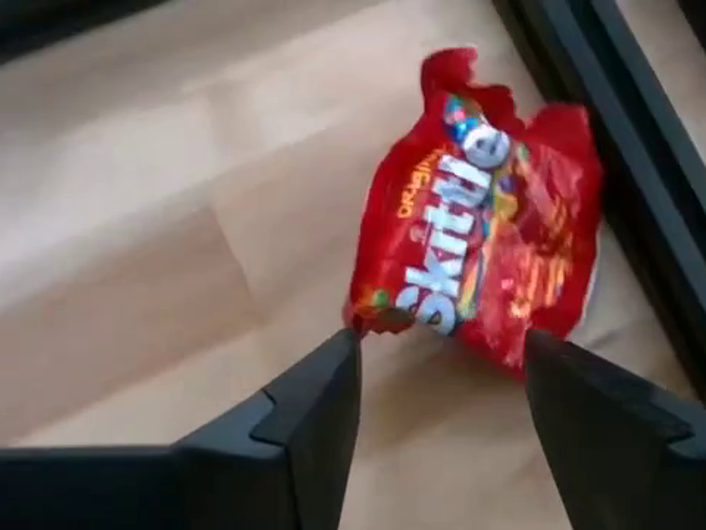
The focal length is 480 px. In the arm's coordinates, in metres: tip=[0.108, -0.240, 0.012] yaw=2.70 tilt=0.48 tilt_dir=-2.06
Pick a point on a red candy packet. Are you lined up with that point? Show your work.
Red candy packet: at (478, 248)
Spot straight below the gripper: (436, 344)
Gap right in the picture ≈ 0.006 m
Gap up in the picture ≈ 0.023 m
Picture right, in the arm's axes = (cos(yaw), sin(yaw)) = (cos(2.70), sin(2.70)) = (-0.904, 0.427)
Picture up, in the arm's axes = (-sin(yaw), cos(yaw)) = (-0.427, -0.904)
Move = gap right * picture right + gap up * picture up = 0.006 * (-0.904, 0.427) + 0.023 * (-0.427, -0.904) = (-0.015, -0.018) m
New position = tip + move = (0.108, -0.240) + (-0.015, -0.018) = (0.093, -0.258) m
Distance to move = sqrt((-0.015)^2 + (-0.018)^2) = 0.023 m
Lined up (within 0.02 m)? 0.023 >= 0.02, so no
